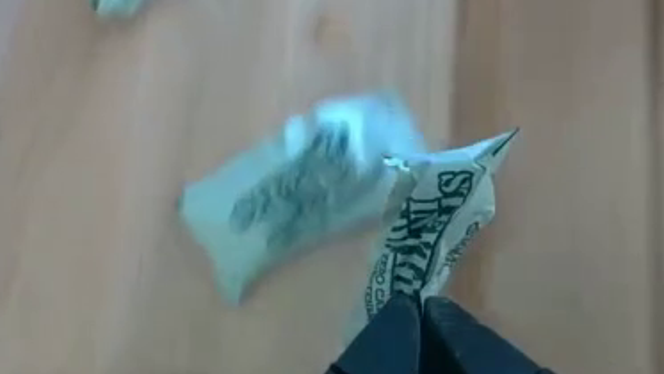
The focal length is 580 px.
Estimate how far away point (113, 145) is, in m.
0.157
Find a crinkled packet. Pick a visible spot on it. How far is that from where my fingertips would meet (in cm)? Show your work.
Where the fingertips would meet: pixel (433, 327), depth ≈ 10.9 cm
Crinkled packet: pixel (299, 189), depth ≈ 13.4 cm
Forward = object depth - fingertip depth = 13.4 - 10.9 = 2.5 cm
Right of the fingertips ≈ -2.8 cm
Down from the fingertips ≈ -2.8 cm
Straight-line distance = sqrt(forward^2 + right^2 + down^2) = sqrt(2.5^2 + (-2.8)^2 + (-2.8)^2) = 4.7 cm
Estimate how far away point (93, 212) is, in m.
0.155
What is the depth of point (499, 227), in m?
0.129
